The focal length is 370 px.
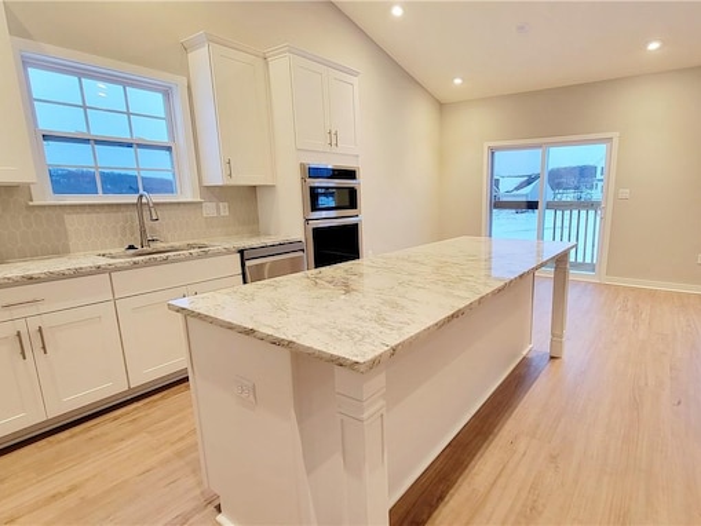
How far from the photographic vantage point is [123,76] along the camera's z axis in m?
2.68

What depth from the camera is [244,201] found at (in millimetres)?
3368

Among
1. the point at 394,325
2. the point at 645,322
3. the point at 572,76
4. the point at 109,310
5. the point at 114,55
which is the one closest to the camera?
the point at 394,325

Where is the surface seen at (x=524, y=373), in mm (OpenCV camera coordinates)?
(1195, 759, 2422)

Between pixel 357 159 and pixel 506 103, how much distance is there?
270 centimetres

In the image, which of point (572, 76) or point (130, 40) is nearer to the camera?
point (130, 40)

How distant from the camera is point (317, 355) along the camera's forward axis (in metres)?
0.88

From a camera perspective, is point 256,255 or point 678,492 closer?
point 678,492

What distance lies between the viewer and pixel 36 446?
2.01m

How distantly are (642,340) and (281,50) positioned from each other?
3.74 metres

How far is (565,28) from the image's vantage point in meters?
3.41

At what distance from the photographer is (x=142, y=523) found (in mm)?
1492

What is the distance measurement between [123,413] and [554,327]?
2.84m

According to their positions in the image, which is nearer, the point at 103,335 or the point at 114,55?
the point at 103,335

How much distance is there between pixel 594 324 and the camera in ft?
10.5

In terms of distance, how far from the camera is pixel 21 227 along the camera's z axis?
235 centimetres

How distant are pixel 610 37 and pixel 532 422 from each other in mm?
3792

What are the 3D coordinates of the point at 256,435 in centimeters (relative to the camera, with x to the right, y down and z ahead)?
(-29, 54, 119)

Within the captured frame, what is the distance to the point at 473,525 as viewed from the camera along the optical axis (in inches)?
52.8

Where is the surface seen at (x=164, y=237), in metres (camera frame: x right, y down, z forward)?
(-1.37, -0.19, 2.93)

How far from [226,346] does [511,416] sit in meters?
1.60

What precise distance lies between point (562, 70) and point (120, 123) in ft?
14.9

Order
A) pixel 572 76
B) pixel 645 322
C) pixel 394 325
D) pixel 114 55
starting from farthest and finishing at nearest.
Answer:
pixel 572 76 → pixel 645 322 → pixel 114 55 → pixel 394 325
